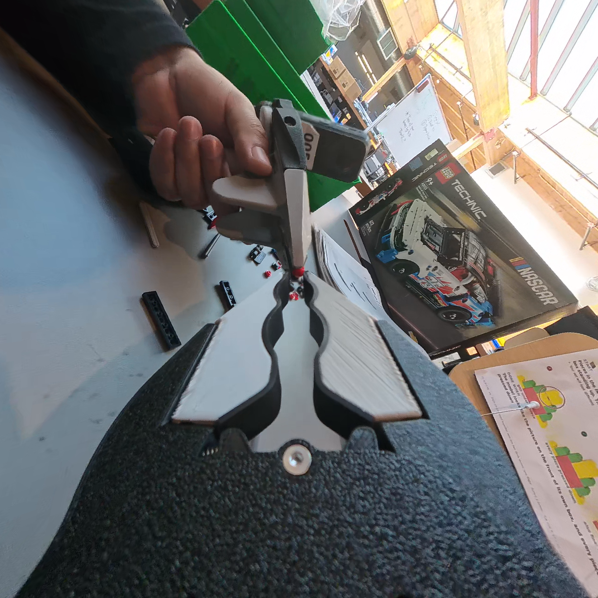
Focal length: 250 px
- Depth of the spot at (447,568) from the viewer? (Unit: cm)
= 3.9
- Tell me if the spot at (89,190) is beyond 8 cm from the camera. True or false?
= True
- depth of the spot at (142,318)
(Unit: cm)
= 15.6
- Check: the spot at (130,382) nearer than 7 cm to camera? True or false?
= False
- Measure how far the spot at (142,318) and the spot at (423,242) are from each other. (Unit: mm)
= 566
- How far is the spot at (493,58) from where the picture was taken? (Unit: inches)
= 181.5
